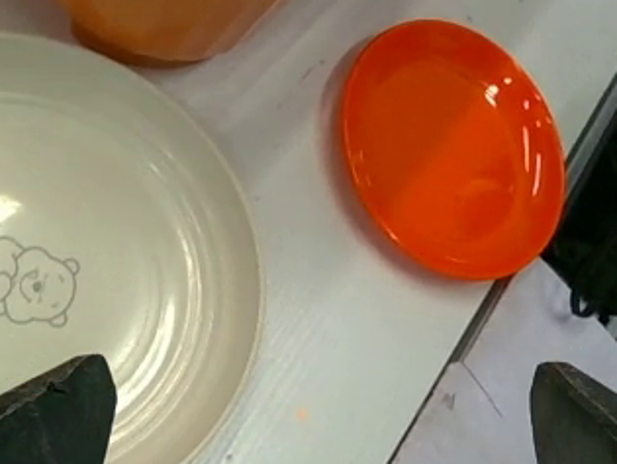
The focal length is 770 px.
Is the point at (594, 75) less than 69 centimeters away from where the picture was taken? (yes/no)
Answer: yes
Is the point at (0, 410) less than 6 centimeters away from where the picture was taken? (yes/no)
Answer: no
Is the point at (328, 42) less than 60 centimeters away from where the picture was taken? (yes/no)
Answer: yes
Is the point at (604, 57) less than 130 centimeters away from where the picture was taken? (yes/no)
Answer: yes
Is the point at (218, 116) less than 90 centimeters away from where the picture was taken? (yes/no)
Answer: yes
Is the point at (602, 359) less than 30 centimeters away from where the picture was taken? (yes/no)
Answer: no
